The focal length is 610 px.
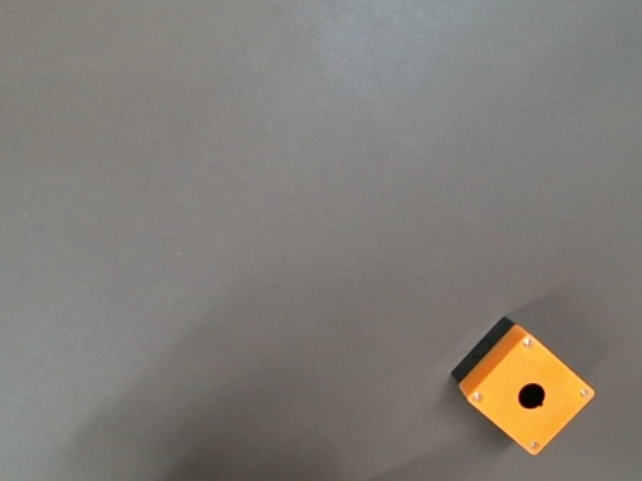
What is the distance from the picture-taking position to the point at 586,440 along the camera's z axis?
1.761ft

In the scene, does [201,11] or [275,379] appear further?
[275,379]

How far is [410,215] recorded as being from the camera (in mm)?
513

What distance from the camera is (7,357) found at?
526 millimetres

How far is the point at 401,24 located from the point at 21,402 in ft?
1.490

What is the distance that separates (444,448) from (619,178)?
279mm

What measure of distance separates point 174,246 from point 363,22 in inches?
9.31

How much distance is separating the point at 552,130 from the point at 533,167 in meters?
0.034

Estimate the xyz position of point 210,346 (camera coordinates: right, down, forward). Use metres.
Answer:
(-0.095, 0.092, 0.526)

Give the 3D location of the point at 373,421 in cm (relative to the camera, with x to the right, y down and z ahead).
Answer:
(4.7, 16.2, 53.4)

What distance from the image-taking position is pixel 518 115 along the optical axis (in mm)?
504

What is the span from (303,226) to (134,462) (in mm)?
262

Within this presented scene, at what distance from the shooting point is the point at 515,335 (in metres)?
0.479

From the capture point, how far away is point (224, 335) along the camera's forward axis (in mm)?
525

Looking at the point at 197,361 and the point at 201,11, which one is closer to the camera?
the point at 201,11

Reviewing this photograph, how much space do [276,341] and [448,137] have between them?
0.733 ft

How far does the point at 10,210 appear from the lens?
0.512 meters

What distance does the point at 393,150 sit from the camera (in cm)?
50.7

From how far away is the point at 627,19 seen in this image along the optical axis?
0.495m

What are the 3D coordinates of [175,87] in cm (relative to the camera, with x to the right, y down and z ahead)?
(-11.5, -12.1, 50.1)
